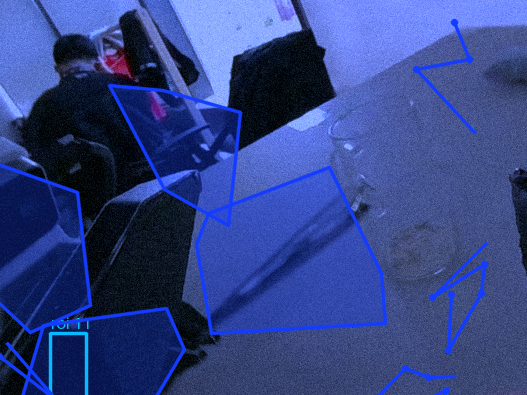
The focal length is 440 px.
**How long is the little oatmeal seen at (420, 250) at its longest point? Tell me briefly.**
From one end to the other, the little oatmeal seen at (420, 250) is roughly 5.7 cm.

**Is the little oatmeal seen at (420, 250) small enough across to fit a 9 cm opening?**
yep

